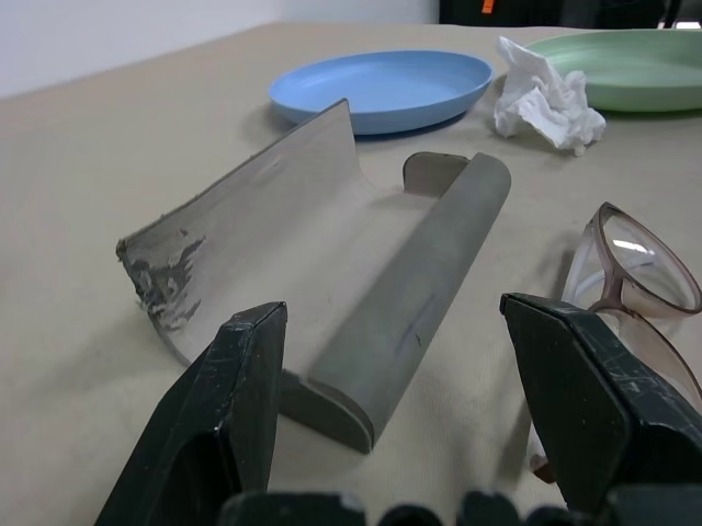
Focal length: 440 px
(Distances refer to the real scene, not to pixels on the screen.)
The estimated distance from the point at (381, 155) to the point at (478, 486) is 217 millimetres.
The point at (472, 217) and the point at (671, 333) sit about 82 millimetres from each other.
The camera's distance to the point at (381, 155) comes out to 289 millimetres.
In this image, the depth of the point at (627, 298) is roughly 144 millimetres.
The camera sees the point at (671, 333) at a depth of 152 millimetres.
When the point at (330, 119) and the point at (478, 486) are compared by camera distance, the farther is the point at (330, 119).
The distance between the lens and the point at (472, 217) is 177 millimetres.
The point at (488, 483) lies at roughly 120 millimetres from the camera.
